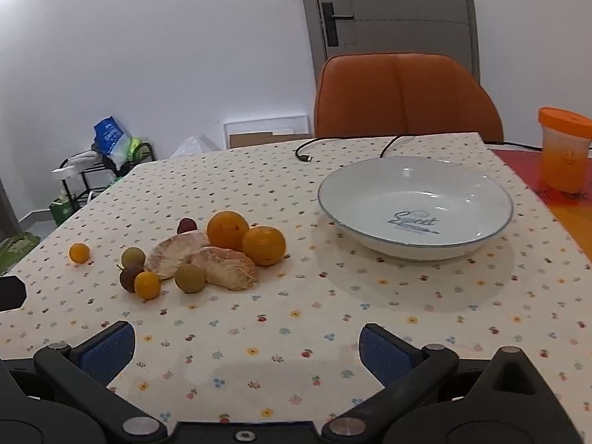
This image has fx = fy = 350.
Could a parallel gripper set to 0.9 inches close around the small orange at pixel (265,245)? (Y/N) N.
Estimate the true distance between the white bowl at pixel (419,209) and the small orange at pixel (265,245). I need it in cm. 18.7 centimetres.
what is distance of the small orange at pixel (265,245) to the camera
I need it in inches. 12.3 inches.
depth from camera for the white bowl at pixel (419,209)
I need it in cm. 35.9 centimetres.
